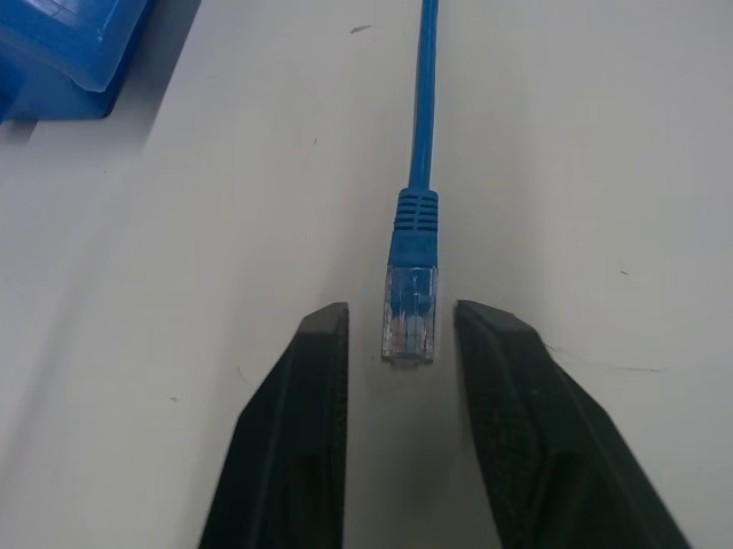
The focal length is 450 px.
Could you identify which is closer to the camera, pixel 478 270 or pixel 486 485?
pixel 486 485

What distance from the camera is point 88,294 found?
12.4cm

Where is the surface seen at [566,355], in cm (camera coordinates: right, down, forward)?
(4.2, 1.7, 9.5)

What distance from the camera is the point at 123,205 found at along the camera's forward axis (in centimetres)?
13.5

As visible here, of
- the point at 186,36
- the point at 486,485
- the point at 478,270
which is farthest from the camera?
the point at 186,36

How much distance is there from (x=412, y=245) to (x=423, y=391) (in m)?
0.03

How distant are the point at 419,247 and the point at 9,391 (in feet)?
0.37

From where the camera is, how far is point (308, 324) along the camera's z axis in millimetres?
102

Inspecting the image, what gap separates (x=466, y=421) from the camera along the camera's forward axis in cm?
9.1

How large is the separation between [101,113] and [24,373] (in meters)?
0.09

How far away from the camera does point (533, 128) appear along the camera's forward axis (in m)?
0.12

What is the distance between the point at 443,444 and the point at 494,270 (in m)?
0.04

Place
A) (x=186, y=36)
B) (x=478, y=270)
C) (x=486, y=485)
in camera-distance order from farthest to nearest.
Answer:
(x=186, y=36)
(x=478, y=270)
(x=486, y=485)

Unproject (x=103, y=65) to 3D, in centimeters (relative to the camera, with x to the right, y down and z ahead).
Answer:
(-7.3, -5.9, 12.4)

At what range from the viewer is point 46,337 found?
0.400ft

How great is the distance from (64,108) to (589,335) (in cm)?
17.7

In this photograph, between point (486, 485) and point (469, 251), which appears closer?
point (486, 485)

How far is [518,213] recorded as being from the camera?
0.364ft

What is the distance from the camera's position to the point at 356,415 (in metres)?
0.10

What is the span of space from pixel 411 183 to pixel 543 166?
0.111 ft

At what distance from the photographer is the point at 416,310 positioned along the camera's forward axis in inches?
3.86

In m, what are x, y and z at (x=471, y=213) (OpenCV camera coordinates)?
(0.026, -0.016, 0.113)
